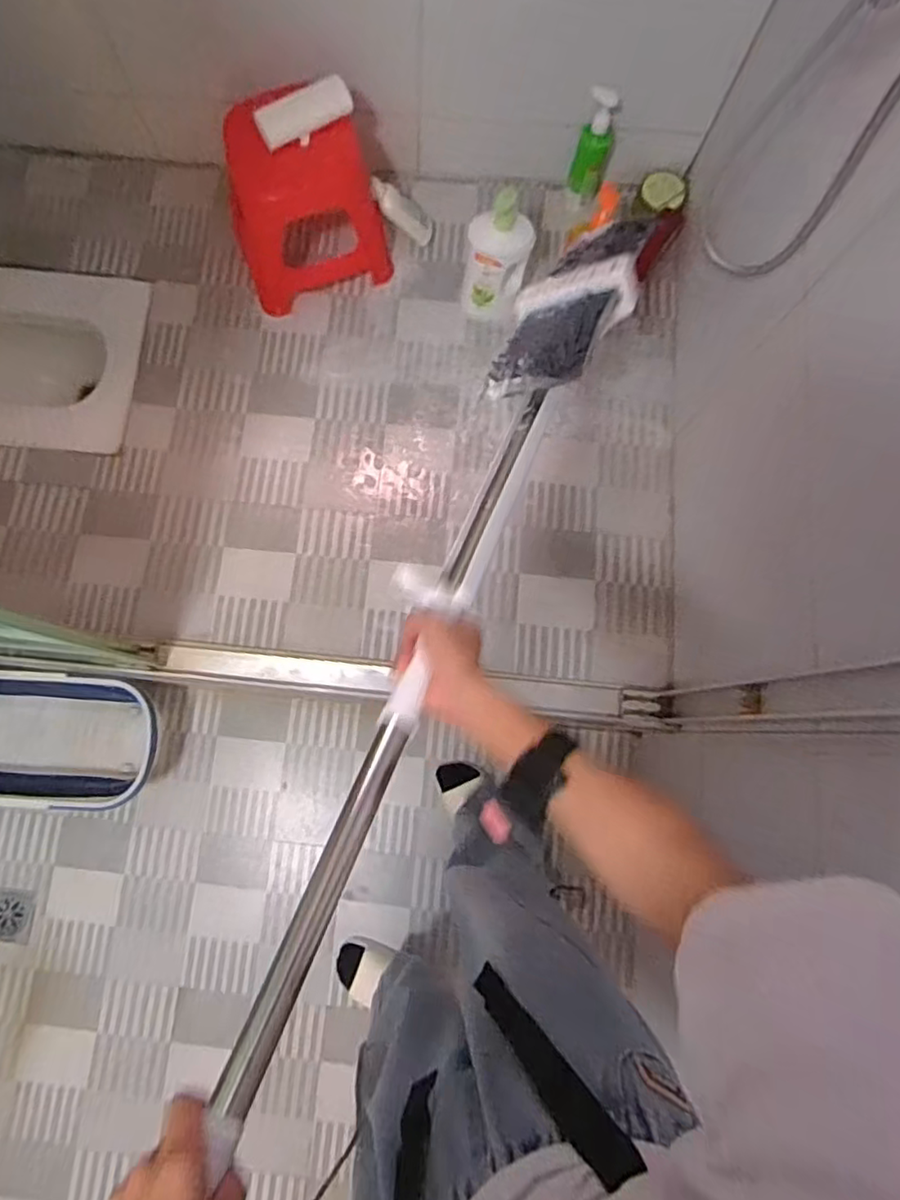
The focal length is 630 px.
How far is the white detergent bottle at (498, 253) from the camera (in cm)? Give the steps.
Endpoints: (508, 185), (489, 321)
Physical size ≈ 27.1 cm
Apparent size = √((508 - 489)² + (321 - 185)²) = 137 px
Distance = focal length · physical size / apparent size = 630 · 27.1 / 137 = 124.6 cm
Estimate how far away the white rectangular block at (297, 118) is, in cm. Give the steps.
Endpoints: (259, 135), (349, 91)
Physical size ≈ 18.0 cm
Apparent size = √((349 - 259)² + (135 - 91)²) = 100 px
Distance = focal length · physical size / apparent size = 630 · 18.0 / 100 = 113.4 cm
